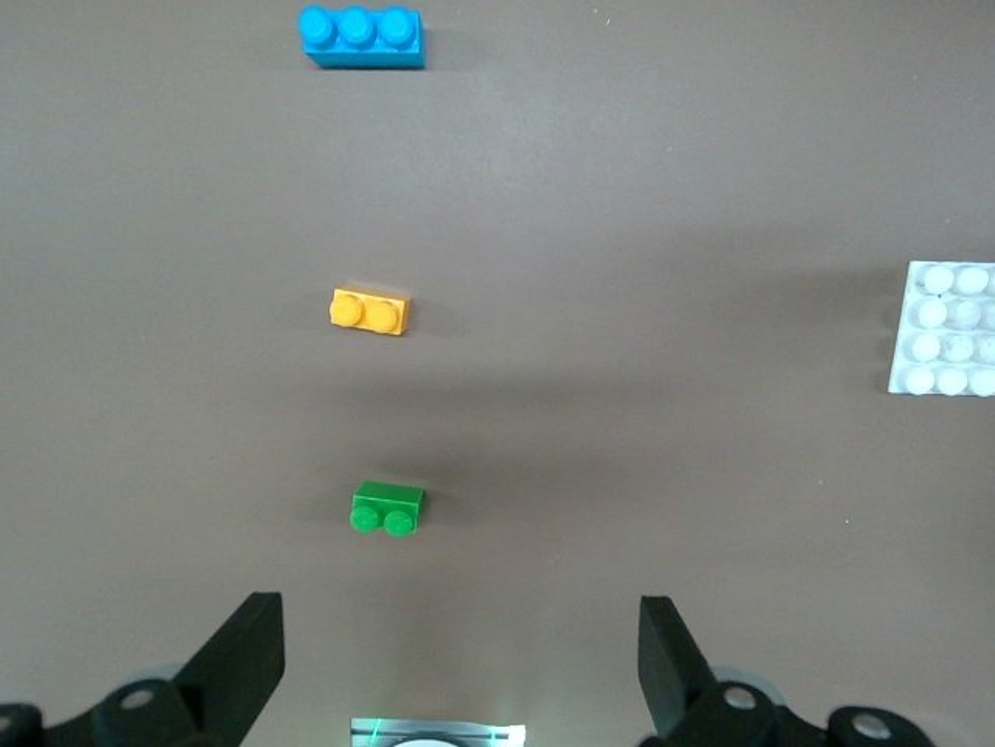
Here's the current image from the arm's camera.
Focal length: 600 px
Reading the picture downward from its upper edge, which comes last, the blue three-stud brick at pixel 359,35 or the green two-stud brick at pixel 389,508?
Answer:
the green two-stud brick
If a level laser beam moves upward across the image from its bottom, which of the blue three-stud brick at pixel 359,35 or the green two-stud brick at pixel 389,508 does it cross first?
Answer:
the green two-stud brick
